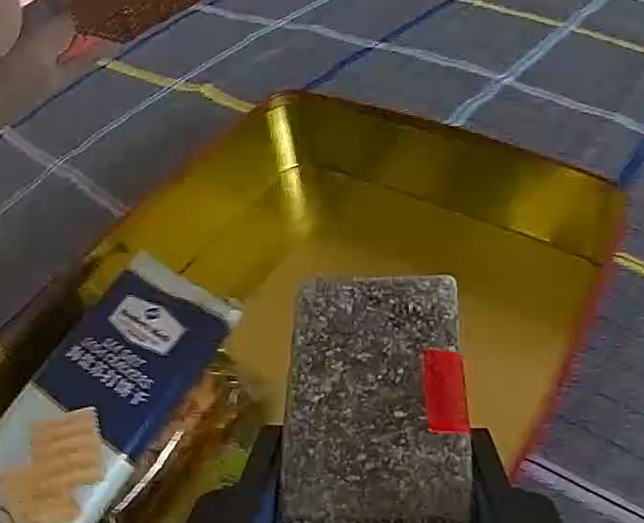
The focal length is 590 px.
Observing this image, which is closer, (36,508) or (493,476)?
(493,476)

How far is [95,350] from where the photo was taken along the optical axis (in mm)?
197

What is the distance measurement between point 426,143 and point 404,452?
0.179 meters

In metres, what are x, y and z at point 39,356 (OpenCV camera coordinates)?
(-0.112, 0.036, 0.210)

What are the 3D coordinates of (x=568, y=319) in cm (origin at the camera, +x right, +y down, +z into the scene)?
(10.0, 2.3, 22.2)

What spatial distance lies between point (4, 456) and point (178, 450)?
6.3 centimetres

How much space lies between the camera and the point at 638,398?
19.2cm

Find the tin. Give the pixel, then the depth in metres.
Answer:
[478, 191], 0.251 metres

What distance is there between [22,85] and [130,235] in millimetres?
2308

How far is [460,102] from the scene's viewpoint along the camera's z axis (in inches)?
13.34

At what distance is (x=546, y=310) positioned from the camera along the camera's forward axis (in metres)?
0.227

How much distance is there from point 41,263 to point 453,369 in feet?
0.875

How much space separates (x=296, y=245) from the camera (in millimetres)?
275

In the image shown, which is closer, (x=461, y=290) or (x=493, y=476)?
(x=493, y=476)

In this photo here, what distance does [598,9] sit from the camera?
41.6 cm

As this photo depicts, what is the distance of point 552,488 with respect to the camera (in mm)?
177

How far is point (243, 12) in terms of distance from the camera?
490 mm

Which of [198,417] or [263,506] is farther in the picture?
[198,417]
